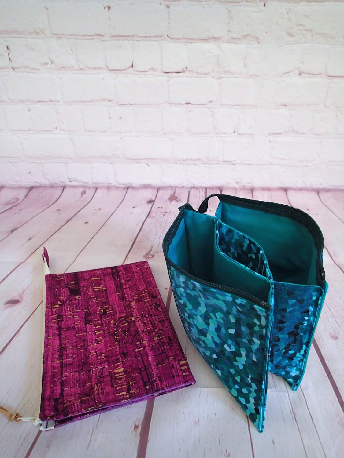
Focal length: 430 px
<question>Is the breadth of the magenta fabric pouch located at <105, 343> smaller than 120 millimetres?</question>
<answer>no</answer>
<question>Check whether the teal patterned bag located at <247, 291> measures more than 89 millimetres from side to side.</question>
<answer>yes</answer>
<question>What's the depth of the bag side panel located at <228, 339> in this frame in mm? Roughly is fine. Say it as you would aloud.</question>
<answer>four hundred forty-five millimetres</answer>
